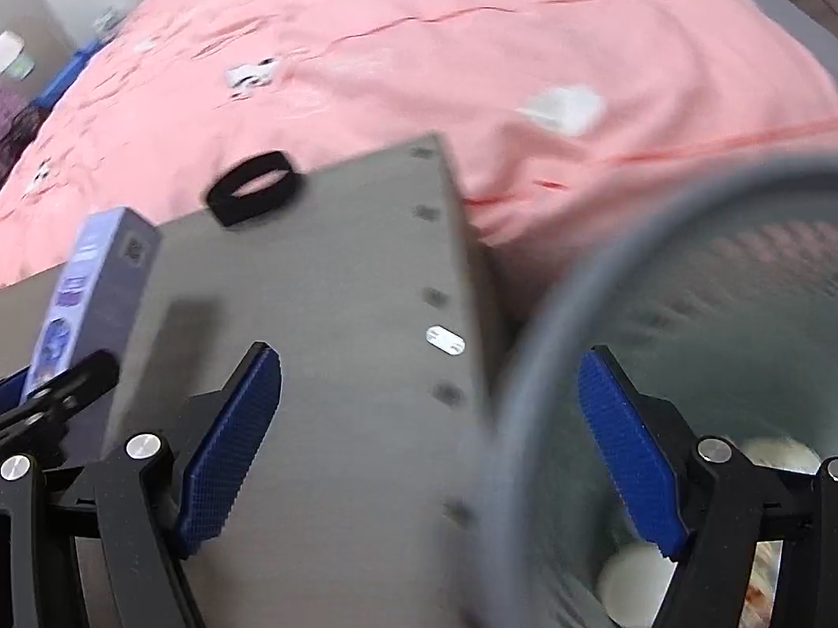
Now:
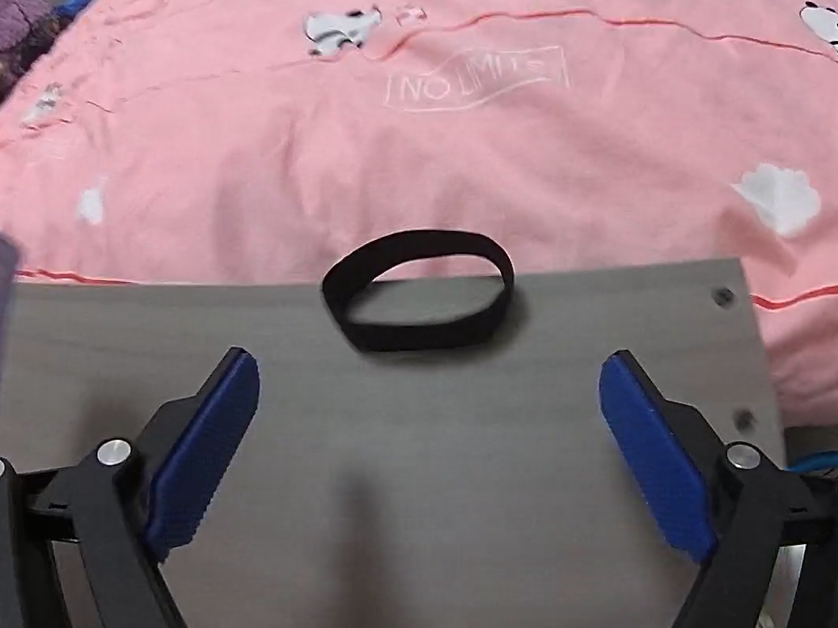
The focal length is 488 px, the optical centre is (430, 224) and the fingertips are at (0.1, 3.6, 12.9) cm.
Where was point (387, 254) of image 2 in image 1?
[238, 178]
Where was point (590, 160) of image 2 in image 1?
[405, 117]
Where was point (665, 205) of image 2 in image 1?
[458, 133]
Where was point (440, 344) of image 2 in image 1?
[260, 210]
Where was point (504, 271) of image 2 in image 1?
[290, 165]
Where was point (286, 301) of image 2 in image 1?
[193, 217]
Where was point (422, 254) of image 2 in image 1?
[255, 174]
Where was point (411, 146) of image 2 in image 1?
[292, 138]
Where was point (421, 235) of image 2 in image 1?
[251, 159]
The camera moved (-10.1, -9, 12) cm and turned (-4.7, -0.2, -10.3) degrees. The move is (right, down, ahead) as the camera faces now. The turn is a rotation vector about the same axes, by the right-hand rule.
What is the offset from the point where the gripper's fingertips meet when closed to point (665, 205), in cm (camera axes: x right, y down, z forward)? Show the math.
In image 1: (458, 133)
Lens distortion: too large to triangulate
Depth: about 26.6 cm
Right of the camera: about 14.0 cm
Down from the camera: about -1.1 cm
Offset = (right, down, depth) - fingertips = (14.0, -1.1, 26.6) - (0.1, 3.6, 12.9) = (13.9, -4.7, 13.7) cm
Between the fingers? no
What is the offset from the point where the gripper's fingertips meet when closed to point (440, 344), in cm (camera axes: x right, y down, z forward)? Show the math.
In image 1: (260, 210)
Lens distortion: small
Corrected for the turn = (260, 210) rotated by (4.7, 0.2, 10.3) degrees = (269, 140)
Parallax in y = 140 - 344 = -204 px
Pixels from centre = 140 - 224 = -84 px
Depth = (focal length * move down - pixels from centre * move ahead) / parallax = (488 * (-9) - (-84) * 12) / (-204) = (-4392 - (-1008)) / (-204) = -3384 / (-204) = 16.6 cm
Right of the camera = (x - centre x) * depth / focal length = (440 - 430) * 16.6 / 488 = 0.3 cm
Down from the camera = (y - centre y) * depth / focal length = (344 - 224) * 16.6 / 488 = 4.1 cm
Offset = (right, down, depth) - fingertips = (0.3, 4.1, 16.6) - (0.1, 3.6, 12.9) = (0.2, 0.5, 3.7) cm
Between the fingers? no
